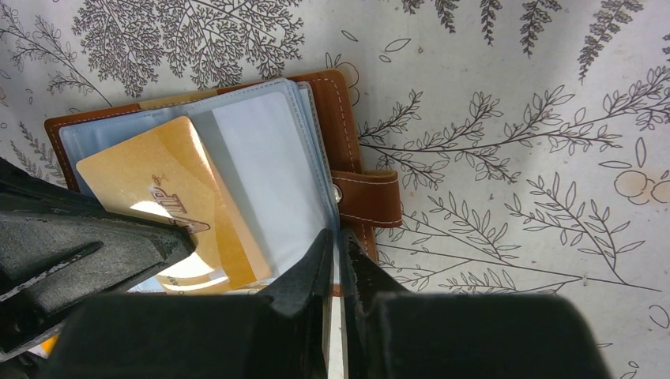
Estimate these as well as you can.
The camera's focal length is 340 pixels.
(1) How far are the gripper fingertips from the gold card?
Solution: Roughly 0.085 m
